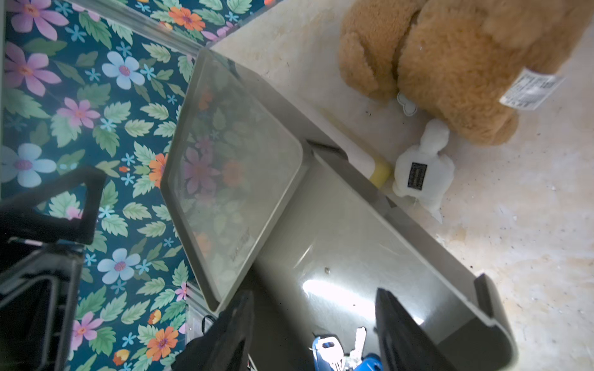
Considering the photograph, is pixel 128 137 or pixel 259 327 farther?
pixel 128 137

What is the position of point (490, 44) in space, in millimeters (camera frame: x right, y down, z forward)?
(137, -93, 142)

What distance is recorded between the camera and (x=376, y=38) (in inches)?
8.86

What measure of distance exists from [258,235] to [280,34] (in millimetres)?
452

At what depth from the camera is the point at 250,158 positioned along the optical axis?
19.5 cm

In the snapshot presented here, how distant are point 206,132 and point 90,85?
1.860ft

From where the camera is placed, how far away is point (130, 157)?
643 millimetres

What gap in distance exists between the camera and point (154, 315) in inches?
28.26

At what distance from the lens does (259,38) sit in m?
0.512

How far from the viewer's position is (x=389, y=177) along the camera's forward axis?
1.041ft

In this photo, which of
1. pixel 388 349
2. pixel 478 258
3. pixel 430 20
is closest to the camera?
pixel 388 349

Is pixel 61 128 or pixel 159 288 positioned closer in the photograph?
pixel 61 128

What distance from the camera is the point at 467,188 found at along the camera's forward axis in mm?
257

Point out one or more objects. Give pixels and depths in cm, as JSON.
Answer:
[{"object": "brown teddy bear", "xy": [455, 62], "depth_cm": 15.9}, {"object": "keys", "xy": [339, 353], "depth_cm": 21.6}, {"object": "small white soft toy", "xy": [422, 171], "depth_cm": 25.2}]

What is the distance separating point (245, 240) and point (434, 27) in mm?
239

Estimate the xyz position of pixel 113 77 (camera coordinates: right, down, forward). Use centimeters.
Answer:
(-50.1, -27.7, 60.4)

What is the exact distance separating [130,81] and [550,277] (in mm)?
935

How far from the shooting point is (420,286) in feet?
0.552
